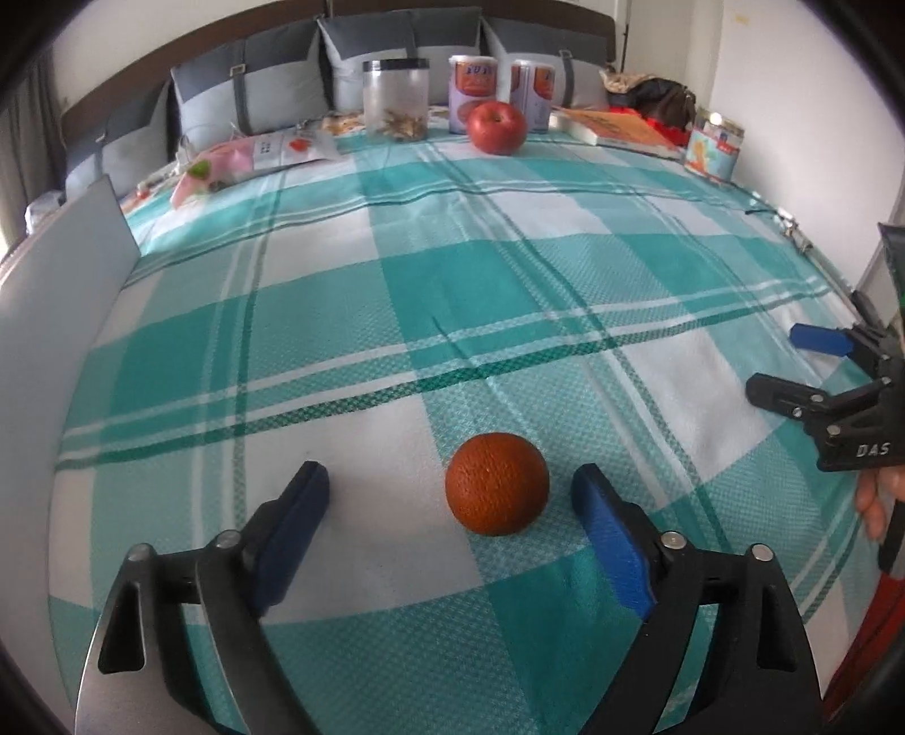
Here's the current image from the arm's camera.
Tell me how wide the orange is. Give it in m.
About 0.031 metres.

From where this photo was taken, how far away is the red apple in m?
0.297 metres or so.

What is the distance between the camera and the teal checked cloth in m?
Approximately 0.174 metres.

